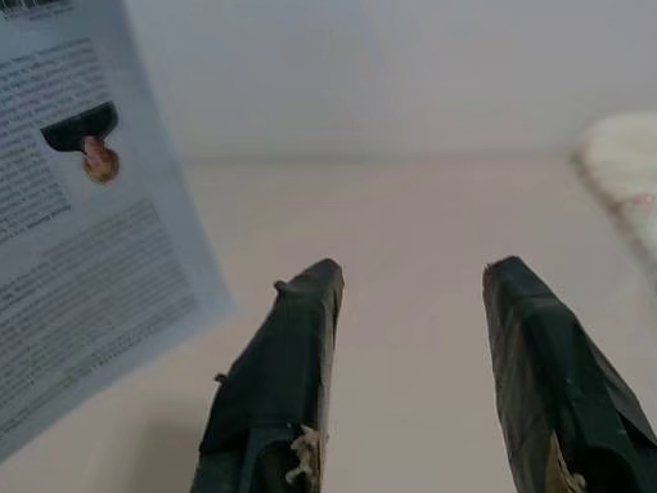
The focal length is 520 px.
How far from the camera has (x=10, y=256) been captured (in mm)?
233

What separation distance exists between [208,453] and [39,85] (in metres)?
0.200

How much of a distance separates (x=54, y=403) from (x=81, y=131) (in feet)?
0.454

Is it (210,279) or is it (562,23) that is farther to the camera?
(562,23)

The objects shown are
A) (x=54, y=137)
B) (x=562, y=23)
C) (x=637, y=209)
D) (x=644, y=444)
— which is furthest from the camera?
(x=562, y=23)

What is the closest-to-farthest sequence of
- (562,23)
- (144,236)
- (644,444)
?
(644,444) → (144,236) → (562,23)

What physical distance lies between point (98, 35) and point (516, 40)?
2.572ft

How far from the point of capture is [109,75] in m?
0.226

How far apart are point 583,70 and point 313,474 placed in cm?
94.5

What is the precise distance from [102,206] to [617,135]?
0.820 metres

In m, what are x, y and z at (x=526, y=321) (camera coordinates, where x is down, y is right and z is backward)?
(0.011, 0.029, -0.077)

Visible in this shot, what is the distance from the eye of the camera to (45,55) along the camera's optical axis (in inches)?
8.21

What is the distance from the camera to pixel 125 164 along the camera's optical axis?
0.814 feet

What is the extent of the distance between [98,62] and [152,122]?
35mm

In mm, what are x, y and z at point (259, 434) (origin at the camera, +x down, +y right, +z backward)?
(22, -8, -63)

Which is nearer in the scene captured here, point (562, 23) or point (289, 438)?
point (289, 438)

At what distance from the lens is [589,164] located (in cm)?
81.8

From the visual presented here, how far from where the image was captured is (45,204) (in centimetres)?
23.3

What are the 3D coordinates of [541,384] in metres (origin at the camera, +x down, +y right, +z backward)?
(0.018, 0.028, -0.068)

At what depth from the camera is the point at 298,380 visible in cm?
6.9

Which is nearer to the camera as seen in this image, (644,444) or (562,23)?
(644,444)

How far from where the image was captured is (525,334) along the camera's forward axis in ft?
0.247

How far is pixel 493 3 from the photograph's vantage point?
2.672 ft
